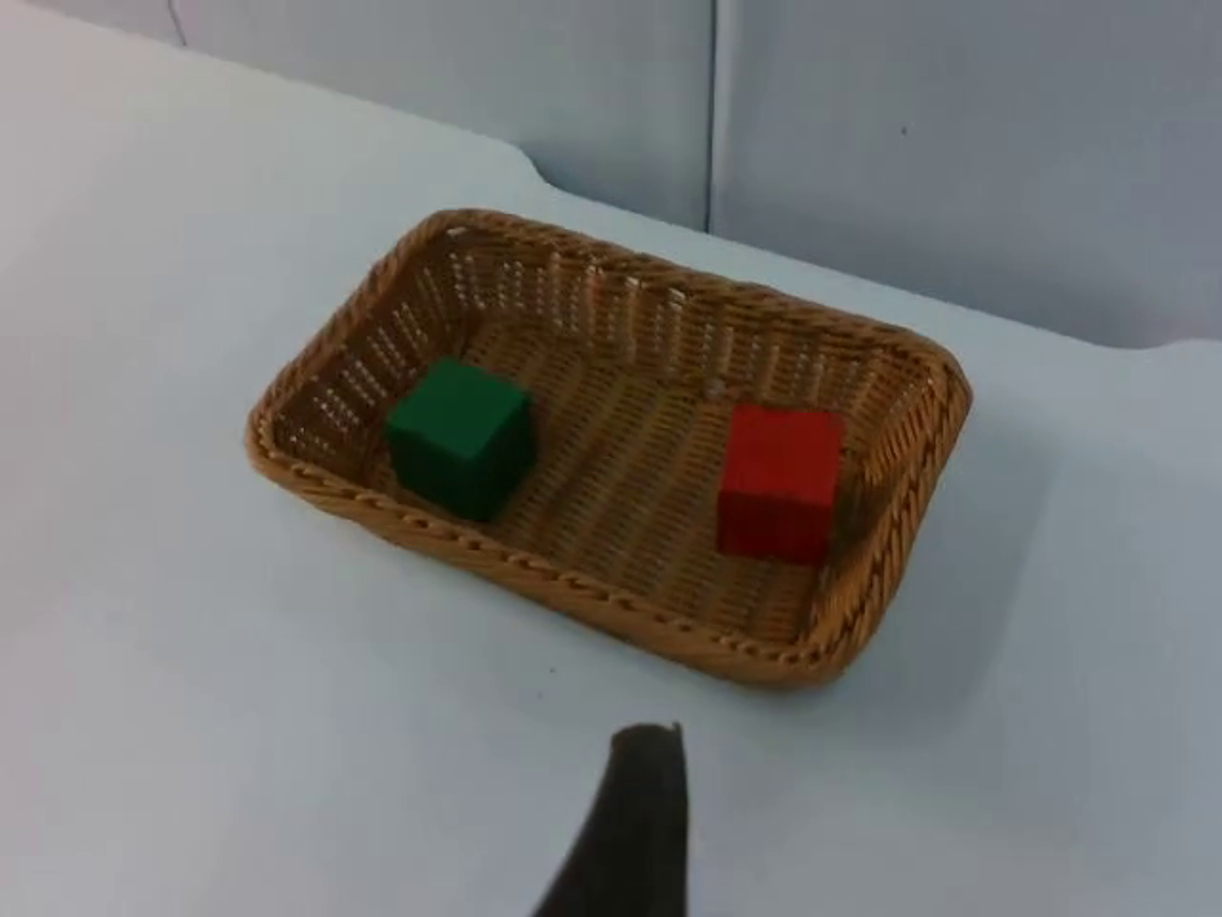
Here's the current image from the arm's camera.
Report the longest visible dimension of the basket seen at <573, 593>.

29.4 cm

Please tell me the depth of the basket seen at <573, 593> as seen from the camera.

46.4 cm

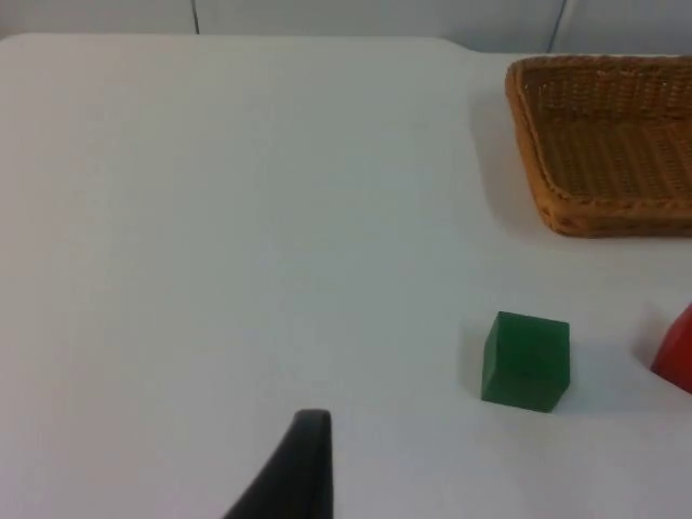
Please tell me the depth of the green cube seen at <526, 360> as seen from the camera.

44.8 cm

